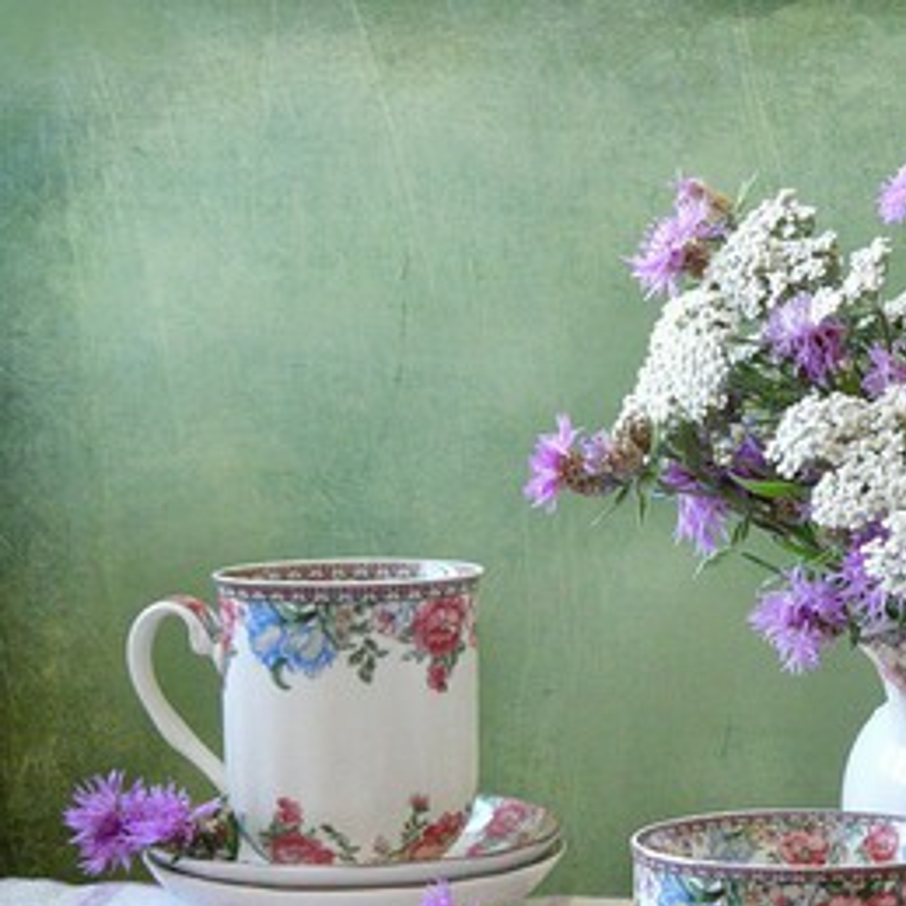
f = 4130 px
Q1. Looking at this photo, what's the depth of the white flower cluster at (890, 487)?
(A) 11.56 m
(B) 5.54 m
(C) 2.66 m
(D) 1.27 m
A1. (D) 1.27 m

Q2. How far is the porcelain saucer at (348, 900) from where the picture was taken?
(A) 0.91 m
(B) 2.37 m
(C) 1.47 m
A2. (C) 1.47 m

Q3. what is distance of pixel (285, 809) to the camera
(A) 1.48 m
(B) 3.20 m
A3. (A) 1.48 m

Q4. What depth does the camera see pixel (250, 823) at?
(A) 0.80 m
(B) 2.78 m
(C) 5.19 m
(D) 1.49 m
A4. (D) 1.49 m

